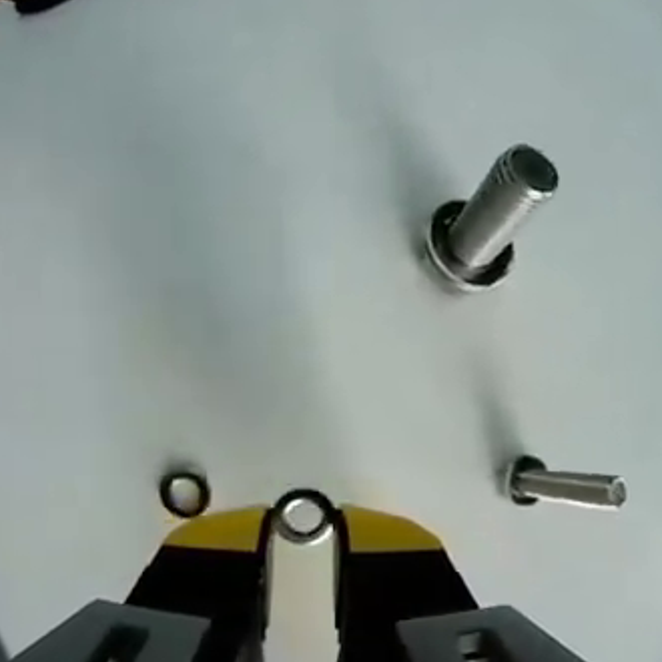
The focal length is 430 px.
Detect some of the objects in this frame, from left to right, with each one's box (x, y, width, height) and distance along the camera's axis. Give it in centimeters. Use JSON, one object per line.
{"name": "silver metal bolt", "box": [425, 144, 133, 147], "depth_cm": 13.1}
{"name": "silver metal bolt", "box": [506, 455, 120, 55], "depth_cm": 12.3}

